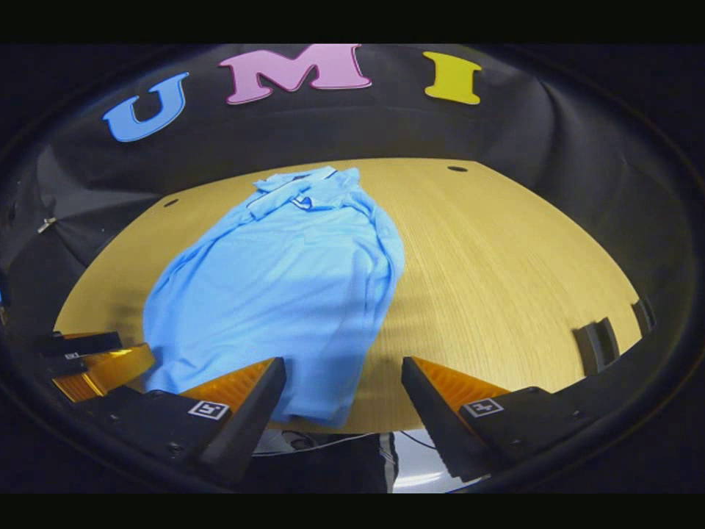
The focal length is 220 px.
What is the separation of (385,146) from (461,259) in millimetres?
549

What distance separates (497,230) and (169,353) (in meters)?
0.50

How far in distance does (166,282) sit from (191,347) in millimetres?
142

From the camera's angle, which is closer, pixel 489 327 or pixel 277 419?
pixel 277 419

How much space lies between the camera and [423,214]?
34.4 centimetres

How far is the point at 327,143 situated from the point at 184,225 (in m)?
0.49

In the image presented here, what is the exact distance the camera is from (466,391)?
8.2cm

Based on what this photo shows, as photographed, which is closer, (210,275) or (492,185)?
(210,275)

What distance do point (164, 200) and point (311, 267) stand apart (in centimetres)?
85.7

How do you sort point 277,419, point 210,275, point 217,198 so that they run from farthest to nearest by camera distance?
point 217,198 > point 210,275 > point 277,419

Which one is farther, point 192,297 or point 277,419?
point 192,297

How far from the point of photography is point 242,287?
234 mm

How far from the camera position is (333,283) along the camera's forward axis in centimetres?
23.2

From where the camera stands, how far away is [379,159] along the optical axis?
629 millimetres

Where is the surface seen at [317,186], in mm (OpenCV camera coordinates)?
(-71, -189, 439)

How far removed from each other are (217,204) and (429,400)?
1.927ft

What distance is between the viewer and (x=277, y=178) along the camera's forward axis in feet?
1.67

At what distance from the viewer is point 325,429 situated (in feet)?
0.41

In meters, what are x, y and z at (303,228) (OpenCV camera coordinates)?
(-0.071, -0.060, 0.320)

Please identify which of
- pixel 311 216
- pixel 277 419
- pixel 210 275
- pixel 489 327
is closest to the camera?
pixel 277 419

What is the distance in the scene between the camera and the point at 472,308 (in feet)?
0.66

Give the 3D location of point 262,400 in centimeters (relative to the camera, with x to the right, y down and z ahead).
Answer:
(-4.6, 7.9, 8.6)

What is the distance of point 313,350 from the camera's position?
176 mm
